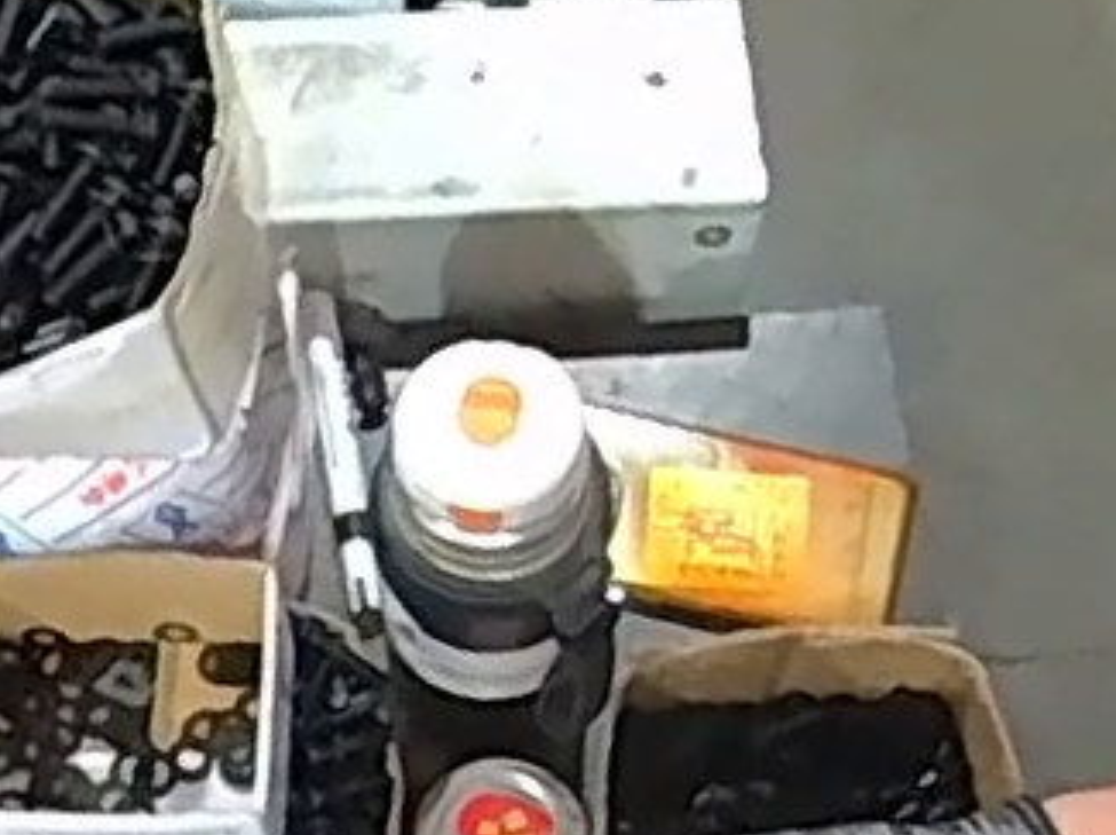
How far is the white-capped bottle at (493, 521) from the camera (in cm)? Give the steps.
Endpoints: (493, 341), (493, 704)
Physical size ≈ 11.3 cm
Size in the image = 704 - 341 = 363 px
Focal length ≈ 1990 px
Distance = focal length * physical size / size in the image = 1990 * 11.3 / 363 = 61.9 cm
